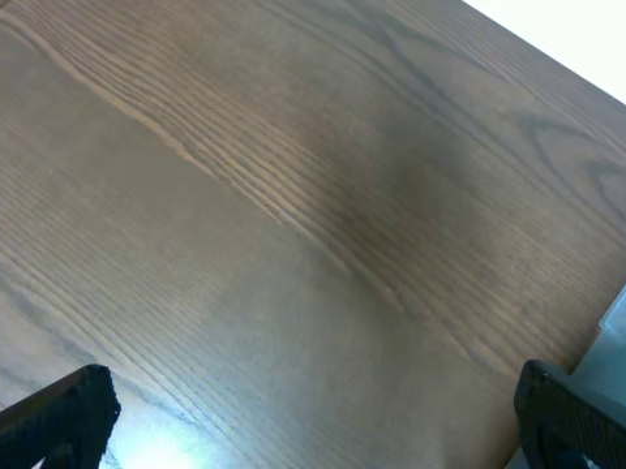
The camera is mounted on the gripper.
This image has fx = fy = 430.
the spot at pixel (224, 271) depth: 38.8 cm.
the spot at pixel (577, 181) depth: 45.4 cm.
the spot at pixel (48, 318) depth: 36.0 cm.
the spot at pixel (480, 117) depth: 46.3 cm.
the spot at pixel (279, 279) depth: 39.1 cm.
the spot at pixel (532, 439) depth: 9.1 cm.
the spot at pixel (498, 128) camera depth: 46.1 cm.
